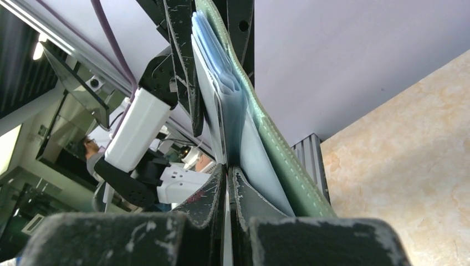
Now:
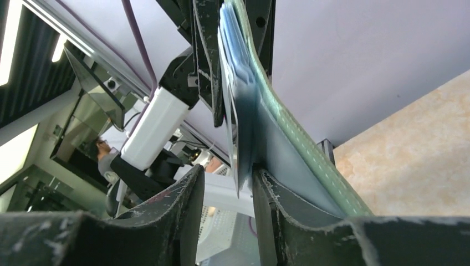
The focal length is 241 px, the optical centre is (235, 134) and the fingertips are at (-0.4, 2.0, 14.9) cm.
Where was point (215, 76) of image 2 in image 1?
[191, 85]
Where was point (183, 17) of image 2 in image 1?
[162, 16]
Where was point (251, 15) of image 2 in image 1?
[234, 19]
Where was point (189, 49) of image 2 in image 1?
[169, 49]
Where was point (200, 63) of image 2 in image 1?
[177, 69]
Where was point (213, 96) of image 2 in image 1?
[190, 105]
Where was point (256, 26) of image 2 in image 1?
[239, 30]
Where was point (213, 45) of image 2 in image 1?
[188, 52]
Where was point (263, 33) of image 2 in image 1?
[247, 37]
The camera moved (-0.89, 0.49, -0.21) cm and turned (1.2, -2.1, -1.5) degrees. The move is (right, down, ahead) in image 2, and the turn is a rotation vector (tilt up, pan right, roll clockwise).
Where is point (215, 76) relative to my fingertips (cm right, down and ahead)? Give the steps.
Same point in image 1: (191, 85)
Lens distortion: small
Without the rotation = (191, 85) rotated by (-1.2, 2.1, 1.5) degrees = (201, 89)
Parallax in x = 201 − 215 = -14 px
Pixels from centre = 201 − 235 = -34 px
Depth = (focal length × move right − pixels from centre × move ahead) / parallax = (241 × (-0.89) − (-34) × (-0.21)) / (-14) = (-214.49 − 7.14) / (-14) = -221.63 / (-14) = 15.8 cm
Right of the camera = (x − centre x) × depth / focal length = (215 − 235) × 15.8 / 241 = -1.3 cm
Down from the camera = (y − centre y) × depth / focal length = (76 − 134) × 15.8 / 241 = -3.8 cm
From the fingertips = (right, down, depth) − fingertips = (-1.3, -3.8, 15.8) − (-0.4, 2.0, 14.9) = (-0.9, -5.8, 0.9) cm
Would closing now pinch that exact spot? no
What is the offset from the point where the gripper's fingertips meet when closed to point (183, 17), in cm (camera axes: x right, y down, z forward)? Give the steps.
Same point in image 1: (162, 16)
Lens distortion: small
Without the rotation = (162, 16) rotated by (-1.2, 2.1, 1.5) degrees = (175, 22)
Parallax in x = 175 − 183 = -8 px, too small to triangulate
Estimated depth ≈ 27.9 cm
Right of the camera ≈ -6.0 cm
Down from the camera ≈ -13.7 cm
From the fingertips = (right, down, depth) − fingertips = (-6.0, -13.7, 27.9) − (-0.4, 2.0, 14.9) = (-5.6, -15.7, 13.0) cm
Would closing now pinch that exact spot? no
